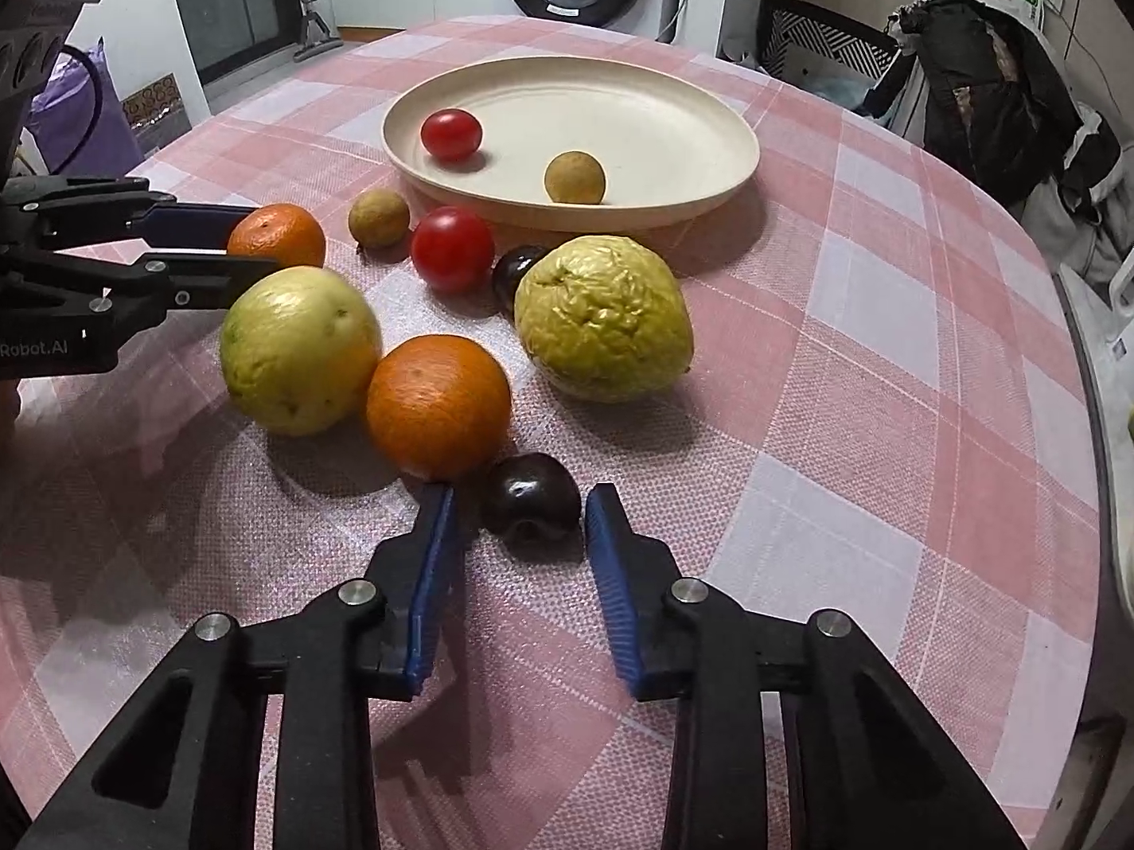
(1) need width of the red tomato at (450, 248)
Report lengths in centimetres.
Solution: 3.0 cm
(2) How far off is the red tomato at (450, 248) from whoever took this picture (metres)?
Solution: 0.166 m
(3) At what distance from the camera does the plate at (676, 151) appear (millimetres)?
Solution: 246 mm
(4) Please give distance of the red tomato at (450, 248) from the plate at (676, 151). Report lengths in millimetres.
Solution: 162 mm
